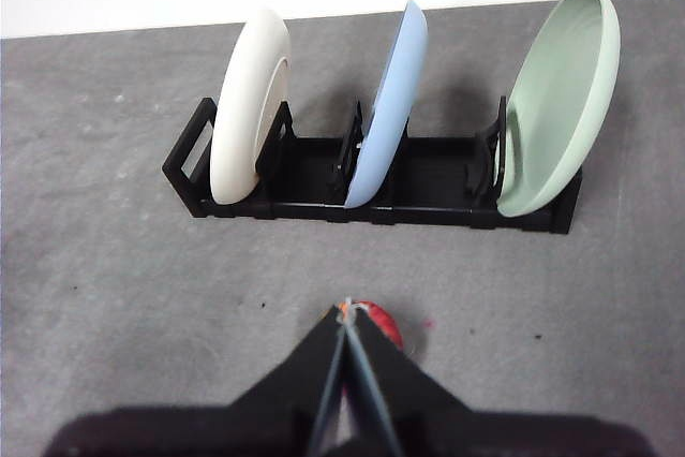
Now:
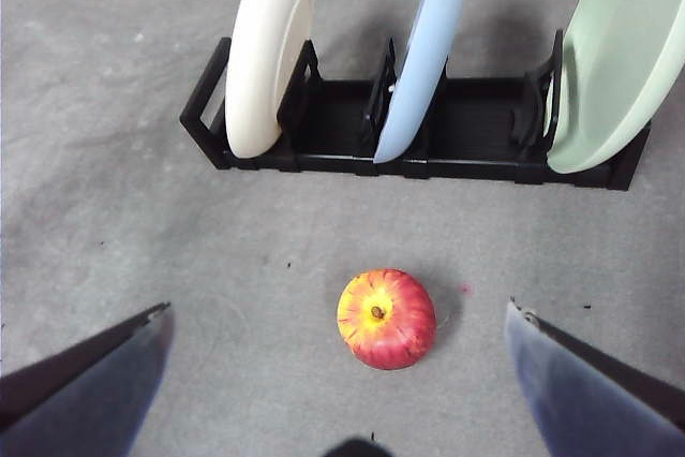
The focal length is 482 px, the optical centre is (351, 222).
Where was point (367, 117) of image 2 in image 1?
[338, 168]
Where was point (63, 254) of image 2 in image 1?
[35, 300]
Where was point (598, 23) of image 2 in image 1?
[535, 92]
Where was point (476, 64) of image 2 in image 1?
[433, 126]
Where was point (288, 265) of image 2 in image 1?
[263, 305]
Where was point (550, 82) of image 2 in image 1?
[497, 140]
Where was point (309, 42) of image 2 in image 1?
[285, 103]
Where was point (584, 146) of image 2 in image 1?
[528, 194]
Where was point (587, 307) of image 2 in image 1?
[538, 337]
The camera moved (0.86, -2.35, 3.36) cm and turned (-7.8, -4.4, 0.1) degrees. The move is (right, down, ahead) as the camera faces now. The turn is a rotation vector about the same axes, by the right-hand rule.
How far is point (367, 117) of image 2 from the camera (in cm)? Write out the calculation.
In image 1: (338, 168)
Lens distortion: small
Corrected for the turn = (338, 168) rotated by (7.8, 4.4, -0.1) degrees = (375, 100)
Disparity in y = 100 - 117 = -17 px
Pixels from centre = 100 - 222 = -122 px
Depth = (focal length * move down - pixels from centre * move ahead) / disparity = (482 * (-2.35) - (-122) * 3.36) / (-17) = (-1132.7 - (-409.92)) / (-17) = -722.78 / (-17) = 42.5 cm
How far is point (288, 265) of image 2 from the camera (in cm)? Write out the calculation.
In image 1: (263, 305)
Lens distortion: small
Corrected for the turn = (263, 305) rotated by (7.8, 4.4, -0.1) degrees = (302, 238)
Disparity in y = 238 - 265 = -27 px
Pixels from centre = 238 - 222 = 16 px
Depth = (focal length * move down - pixels from centre * move ahead) / disparity = (482 * (-2.35) - 16 * 3.36) / (-27) = (-1132.7 - 53.76) / (-27) = -1186.46 / (-27) = 43.9 cm
